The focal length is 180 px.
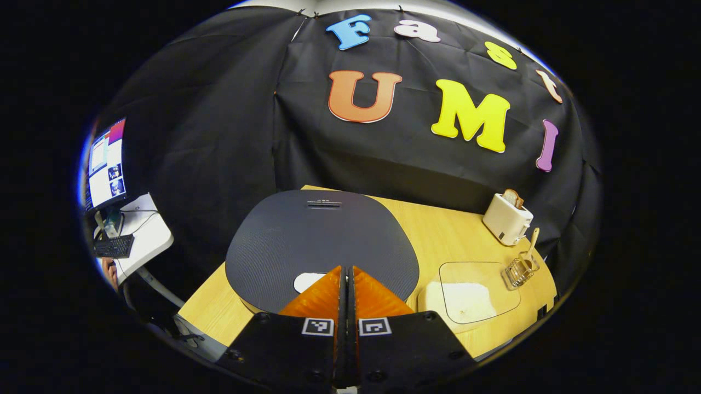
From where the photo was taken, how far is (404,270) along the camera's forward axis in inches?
5.88

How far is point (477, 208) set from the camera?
24.71 inches

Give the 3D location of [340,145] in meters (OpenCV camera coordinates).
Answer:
(-0.035, -0.248, 0.684)

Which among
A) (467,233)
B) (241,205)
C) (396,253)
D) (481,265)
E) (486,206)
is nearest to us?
(396,253)

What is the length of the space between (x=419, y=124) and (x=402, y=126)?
0.222 feet

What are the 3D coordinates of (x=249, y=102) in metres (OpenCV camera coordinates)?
(-0.458, -0.501, 0.580)

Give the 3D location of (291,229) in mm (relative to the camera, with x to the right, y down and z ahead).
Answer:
(-66, 40, 186)

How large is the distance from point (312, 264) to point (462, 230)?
574mm

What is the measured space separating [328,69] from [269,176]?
0.664 m

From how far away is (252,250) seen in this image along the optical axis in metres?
0.148

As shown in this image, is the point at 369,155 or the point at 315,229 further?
the point at 369,155

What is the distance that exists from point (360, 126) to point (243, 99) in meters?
0.561

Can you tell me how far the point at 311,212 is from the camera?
219 mm

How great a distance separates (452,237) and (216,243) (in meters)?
1.109

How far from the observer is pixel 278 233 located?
0.582 ft

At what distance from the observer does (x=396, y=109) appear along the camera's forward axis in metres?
0.570

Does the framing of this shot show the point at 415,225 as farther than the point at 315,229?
Yes

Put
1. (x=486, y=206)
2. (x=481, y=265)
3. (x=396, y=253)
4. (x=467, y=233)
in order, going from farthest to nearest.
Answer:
(x=486, y=206) → (x=467, y=233) → (x=481, y=265) → (x=396, y=253)

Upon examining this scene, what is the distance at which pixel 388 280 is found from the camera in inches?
5.44

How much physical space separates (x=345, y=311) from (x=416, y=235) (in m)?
0.457

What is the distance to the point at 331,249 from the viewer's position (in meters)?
0.167

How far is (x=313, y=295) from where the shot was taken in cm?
9.4

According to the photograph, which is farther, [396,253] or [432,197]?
[432,197]
